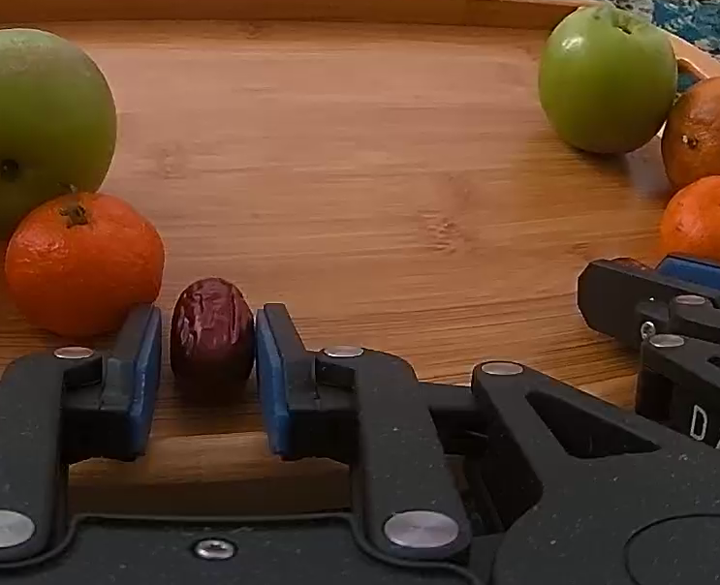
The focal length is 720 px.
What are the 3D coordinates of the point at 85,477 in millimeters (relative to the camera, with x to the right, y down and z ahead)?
(-50, 37, 128)

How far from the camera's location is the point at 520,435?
87mm

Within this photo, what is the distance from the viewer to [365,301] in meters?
0.202

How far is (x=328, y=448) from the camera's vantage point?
4.21 inches

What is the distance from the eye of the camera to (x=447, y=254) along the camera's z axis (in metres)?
0.222

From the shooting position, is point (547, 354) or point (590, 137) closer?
point (547, 354)

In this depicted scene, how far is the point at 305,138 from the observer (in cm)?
25.3

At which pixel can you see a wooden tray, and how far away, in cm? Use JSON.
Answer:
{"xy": [314, 154], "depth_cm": 24.7}

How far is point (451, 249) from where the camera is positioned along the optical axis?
0.223m

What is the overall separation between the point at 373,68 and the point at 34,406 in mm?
246

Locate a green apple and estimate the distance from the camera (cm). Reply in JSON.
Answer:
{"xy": [16, 126], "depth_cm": 16.3}

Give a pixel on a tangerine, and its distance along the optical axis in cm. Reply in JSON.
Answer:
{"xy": [715, 219], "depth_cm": 20.5}

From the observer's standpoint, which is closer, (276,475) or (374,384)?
(374,384)

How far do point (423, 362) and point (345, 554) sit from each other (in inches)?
5.00

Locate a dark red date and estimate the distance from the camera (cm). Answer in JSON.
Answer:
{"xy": [212, 337], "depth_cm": 15.2}

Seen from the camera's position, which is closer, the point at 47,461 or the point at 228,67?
the point at 47,461

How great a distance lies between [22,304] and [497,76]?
231 millimetres

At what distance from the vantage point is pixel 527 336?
0.664 ft

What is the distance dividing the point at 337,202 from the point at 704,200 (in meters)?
0.119

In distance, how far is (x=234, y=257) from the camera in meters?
0.205

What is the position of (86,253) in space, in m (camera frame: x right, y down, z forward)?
(-0.063, -0.008, 0.159)
